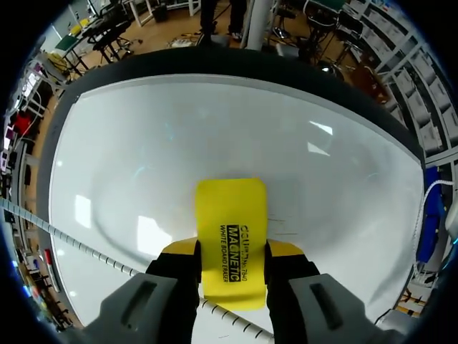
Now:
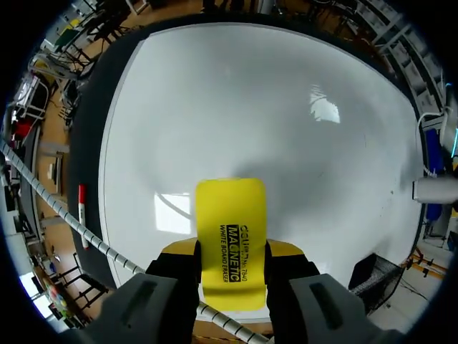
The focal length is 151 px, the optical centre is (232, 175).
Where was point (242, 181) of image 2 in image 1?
moved
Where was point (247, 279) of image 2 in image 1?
moved
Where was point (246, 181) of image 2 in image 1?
moved
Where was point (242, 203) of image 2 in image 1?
moved
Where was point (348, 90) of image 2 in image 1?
[322, 219]
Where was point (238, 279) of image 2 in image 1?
moved
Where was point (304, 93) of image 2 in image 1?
hidden
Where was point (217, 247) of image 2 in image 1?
moved
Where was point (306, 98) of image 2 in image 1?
hidden
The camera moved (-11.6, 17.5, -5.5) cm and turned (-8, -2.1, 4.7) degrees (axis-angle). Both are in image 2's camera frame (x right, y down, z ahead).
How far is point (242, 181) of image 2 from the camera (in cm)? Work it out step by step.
In image 1: it moved, so can't triangulate
Depth by eye ~ 10.0 cm
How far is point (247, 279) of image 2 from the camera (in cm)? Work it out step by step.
In image 1: it moved, so can't triangulate
Depth by eye ~ 8.8 cm
